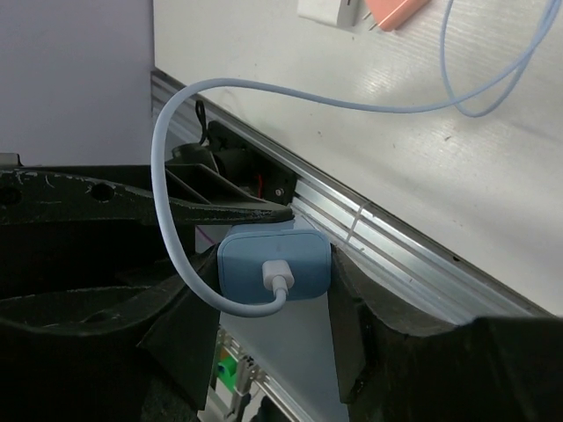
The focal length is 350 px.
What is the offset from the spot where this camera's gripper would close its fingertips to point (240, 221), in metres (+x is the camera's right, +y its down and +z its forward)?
(-0.015, -0.013, 0.001)

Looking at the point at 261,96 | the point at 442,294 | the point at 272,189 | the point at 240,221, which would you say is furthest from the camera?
the point at 272,189

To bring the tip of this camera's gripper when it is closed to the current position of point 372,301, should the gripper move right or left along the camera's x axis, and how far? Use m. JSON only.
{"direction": "right", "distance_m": 0.026}

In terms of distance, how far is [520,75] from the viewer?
0.29 metres

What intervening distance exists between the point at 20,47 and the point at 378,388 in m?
0.66

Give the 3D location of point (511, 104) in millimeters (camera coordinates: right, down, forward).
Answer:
(194, -91, 298)

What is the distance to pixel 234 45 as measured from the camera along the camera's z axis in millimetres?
499

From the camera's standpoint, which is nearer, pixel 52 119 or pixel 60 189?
pixel 60 189

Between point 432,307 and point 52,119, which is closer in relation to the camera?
point 432,307

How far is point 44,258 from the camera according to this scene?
0.472ft

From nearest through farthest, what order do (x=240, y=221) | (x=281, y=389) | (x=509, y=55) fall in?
(x=240, y=221) < (x=509, y=55) < (x=281, y=389)

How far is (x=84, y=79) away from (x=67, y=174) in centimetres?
55.5

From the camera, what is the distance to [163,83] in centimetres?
65.0

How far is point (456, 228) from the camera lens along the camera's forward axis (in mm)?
368

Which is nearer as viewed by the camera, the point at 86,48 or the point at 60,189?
the point at 60,189

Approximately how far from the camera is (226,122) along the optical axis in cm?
56.1

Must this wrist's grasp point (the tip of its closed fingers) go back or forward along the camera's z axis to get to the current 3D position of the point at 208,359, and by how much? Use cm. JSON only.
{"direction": "back", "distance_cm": 3.6}

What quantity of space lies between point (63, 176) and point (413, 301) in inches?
16.13

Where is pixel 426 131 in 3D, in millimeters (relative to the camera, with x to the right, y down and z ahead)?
(142, -80, 356)

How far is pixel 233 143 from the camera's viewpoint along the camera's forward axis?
0.56 meters

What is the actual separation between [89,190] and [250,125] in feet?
1.34

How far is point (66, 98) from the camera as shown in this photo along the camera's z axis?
0.58 m

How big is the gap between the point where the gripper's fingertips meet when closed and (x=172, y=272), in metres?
0.05

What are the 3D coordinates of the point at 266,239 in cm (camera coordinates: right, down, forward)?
(-0.8, 1.1, 12.8)

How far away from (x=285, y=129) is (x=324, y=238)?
377mm

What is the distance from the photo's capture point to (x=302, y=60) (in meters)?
0.43

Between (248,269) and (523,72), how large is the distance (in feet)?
0.97
